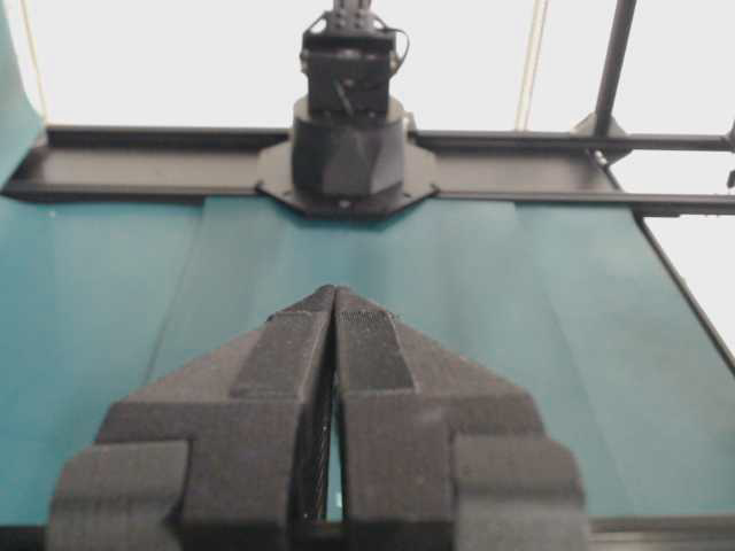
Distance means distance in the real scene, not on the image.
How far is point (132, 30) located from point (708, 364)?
34.99 inches

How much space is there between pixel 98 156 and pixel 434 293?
1.686 feet

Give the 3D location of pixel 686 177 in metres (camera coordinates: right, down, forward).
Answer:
(0.420, -0.118, 0.921)

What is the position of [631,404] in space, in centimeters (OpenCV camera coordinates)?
(20.6, 9.9, 54.1)

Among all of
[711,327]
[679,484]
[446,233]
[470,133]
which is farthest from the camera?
[470,133]

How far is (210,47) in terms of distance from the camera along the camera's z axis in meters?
1.080

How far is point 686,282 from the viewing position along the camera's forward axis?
0.684m

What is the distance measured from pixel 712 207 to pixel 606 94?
0.254 m

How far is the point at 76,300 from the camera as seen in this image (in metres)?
0.651

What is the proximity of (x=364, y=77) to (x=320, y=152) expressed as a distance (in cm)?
9.9

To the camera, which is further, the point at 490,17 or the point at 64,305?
the point at 490,17

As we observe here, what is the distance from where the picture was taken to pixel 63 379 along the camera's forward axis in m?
0.555

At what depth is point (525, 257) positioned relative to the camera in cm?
73.2

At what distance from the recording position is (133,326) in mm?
618

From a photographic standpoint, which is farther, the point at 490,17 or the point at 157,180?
the point at 490,17

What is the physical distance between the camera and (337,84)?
73.4 centimetres

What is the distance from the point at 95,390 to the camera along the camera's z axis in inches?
21.39

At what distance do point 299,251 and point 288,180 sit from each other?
15.3cm

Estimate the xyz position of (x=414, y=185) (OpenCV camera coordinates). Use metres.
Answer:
(0.070, -0.099, 0.848)

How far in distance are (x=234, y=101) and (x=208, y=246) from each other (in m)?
0.450

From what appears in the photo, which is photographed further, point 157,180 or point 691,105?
point 691,105

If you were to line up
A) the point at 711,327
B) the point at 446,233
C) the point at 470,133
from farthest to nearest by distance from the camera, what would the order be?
the point at 470,133
the point at 446,233
the point at 711,327

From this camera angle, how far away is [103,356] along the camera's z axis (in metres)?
0.581
